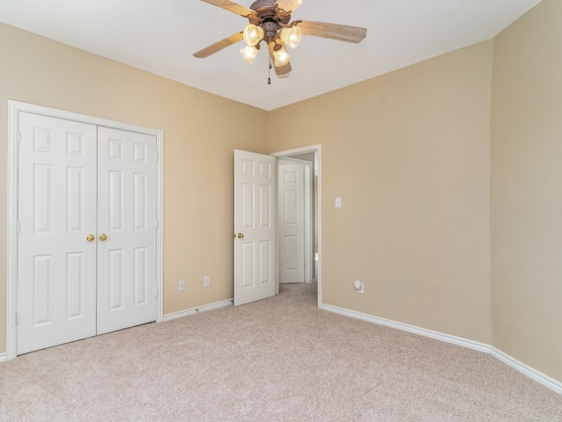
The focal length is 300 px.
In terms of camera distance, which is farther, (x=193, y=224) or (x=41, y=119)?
(x=193, y=224)

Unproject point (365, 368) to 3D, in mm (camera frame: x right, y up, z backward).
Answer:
(646, -1201, -2333)

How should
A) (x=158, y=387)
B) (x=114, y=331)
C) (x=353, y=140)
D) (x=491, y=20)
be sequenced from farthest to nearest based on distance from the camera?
1. (x=353, y=140)
2. (x=114, y=331)
3. (x=491, y=20)
4. (x=158, y=387)

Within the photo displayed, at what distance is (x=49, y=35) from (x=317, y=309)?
387 centimetres

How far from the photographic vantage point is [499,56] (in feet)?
8.49

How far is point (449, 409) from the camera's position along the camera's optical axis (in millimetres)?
1856

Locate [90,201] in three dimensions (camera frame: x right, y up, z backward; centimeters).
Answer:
(-182, 9, -282)

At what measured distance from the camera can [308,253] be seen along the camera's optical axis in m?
5.31

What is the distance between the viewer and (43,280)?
2.55 metres

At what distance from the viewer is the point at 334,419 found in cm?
174

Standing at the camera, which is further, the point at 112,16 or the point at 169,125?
the point at 169,125

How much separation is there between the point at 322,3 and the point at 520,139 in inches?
71.2

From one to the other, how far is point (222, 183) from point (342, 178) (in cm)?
153

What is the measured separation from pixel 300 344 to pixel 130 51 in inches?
123

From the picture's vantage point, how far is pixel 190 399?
6.23 feet

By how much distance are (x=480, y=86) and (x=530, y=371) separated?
2298mm

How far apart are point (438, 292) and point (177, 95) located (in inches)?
137

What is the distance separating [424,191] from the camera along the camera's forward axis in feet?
9.92

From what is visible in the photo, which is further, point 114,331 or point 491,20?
point 114,331

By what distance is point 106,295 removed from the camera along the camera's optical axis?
2.93 meters

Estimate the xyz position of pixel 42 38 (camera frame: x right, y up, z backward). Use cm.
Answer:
(-205, 149, -253)

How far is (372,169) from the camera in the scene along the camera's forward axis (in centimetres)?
341

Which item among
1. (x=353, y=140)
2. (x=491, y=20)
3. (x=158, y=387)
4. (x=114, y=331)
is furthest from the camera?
(x=353, y=140)
